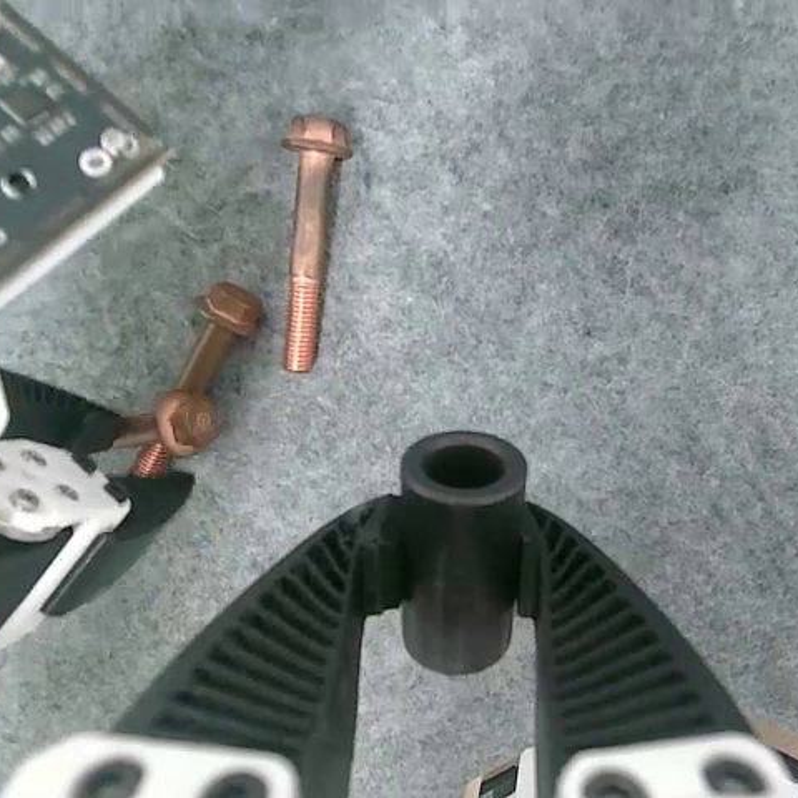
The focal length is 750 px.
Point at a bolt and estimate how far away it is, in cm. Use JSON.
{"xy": [316, 140], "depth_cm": 21.7}
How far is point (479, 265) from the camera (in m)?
0.230
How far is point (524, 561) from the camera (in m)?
0.121
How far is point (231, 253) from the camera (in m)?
0.238
